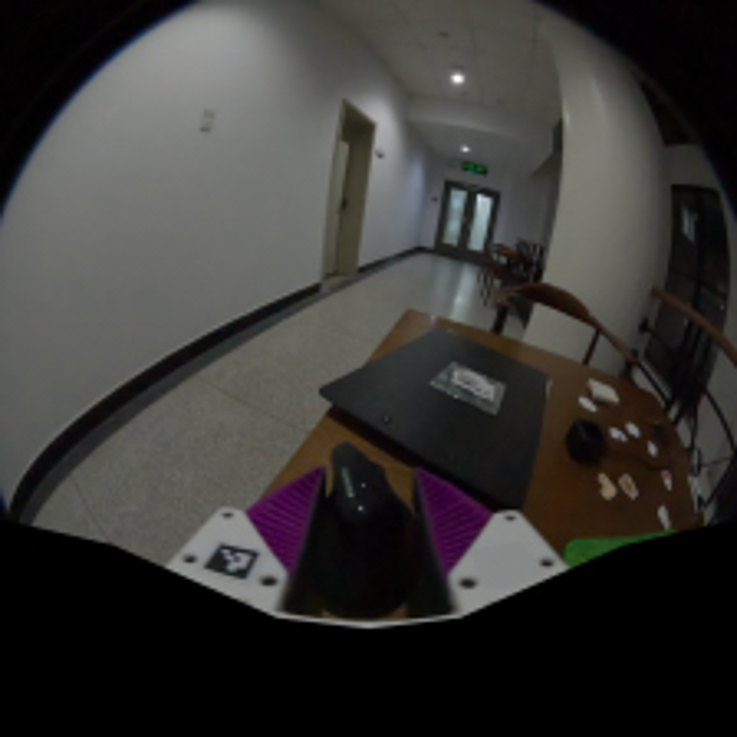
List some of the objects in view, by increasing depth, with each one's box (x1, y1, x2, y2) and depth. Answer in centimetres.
- black mat: [319, 329, 549, 510]; 24.3 cm
- black round object: [566, 421, 609, 464]; 24.8 cm
- clear plastic bag: [431, 362, 507, 415]; 35.1 cm
- small white piece: [589, 378, 619, 405]; 38.0 cm
- wooden chair: [490, 283, 638, 382]; 102.0 cm

